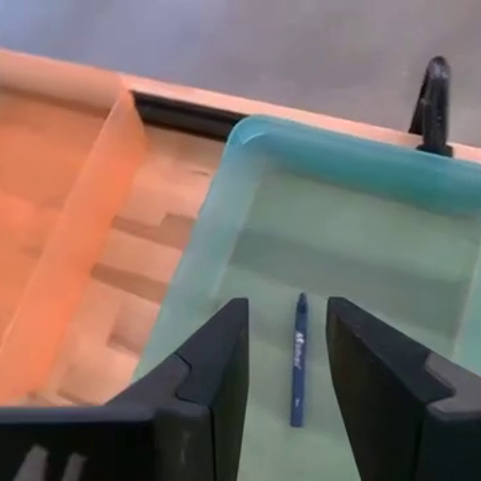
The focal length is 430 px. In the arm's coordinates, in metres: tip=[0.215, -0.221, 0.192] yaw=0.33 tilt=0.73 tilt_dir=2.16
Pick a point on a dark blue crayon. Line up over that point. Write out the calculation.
Dark blue crayon: at (298, 361)
Going straight down, the gripper lands at: (332, 364)
Error right in the image: about -0.022 m
Error up in the image: about 0.002 m
Image right, in the arm's axes = (cos(yaw), sin(yaw)) = (cos(0.33), sin(0.33)) = (0.946, 0.324)
Image up, in the arm's axes = (-sin(yaw), cos(yaw)) = (-0.324, 0.946)
Move = error right * image right + error up * image up = -0.022 * (0.946, 0.324) + 0.002 * (-0.324, 0.946) = (-0.021, -0.005) m
New position = tip + move = (0.215, -0.221) + (-0.021, -0.005) = (0.194, -0.226) m
Length of the move = sqrt((-0.021)^2 + (-0.005)^2) = 0.022 m
Lined up before moving (within 0.02 m)? 0.022 >= 0.02, so no
